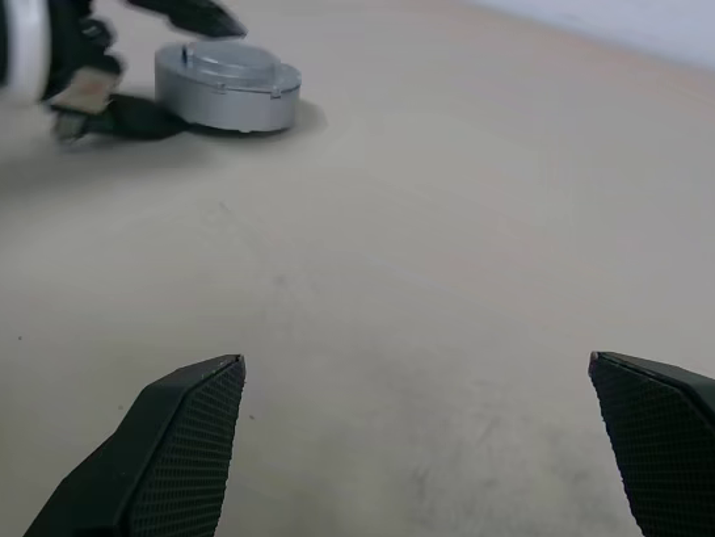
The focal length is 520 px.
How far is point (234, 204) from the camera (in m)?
0.266
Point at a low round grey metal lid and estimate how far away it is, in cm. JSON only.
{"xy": [230, 85], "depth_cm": 29.9}
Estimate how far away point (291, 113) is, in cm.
32.8
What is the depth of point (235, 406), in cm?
9.9
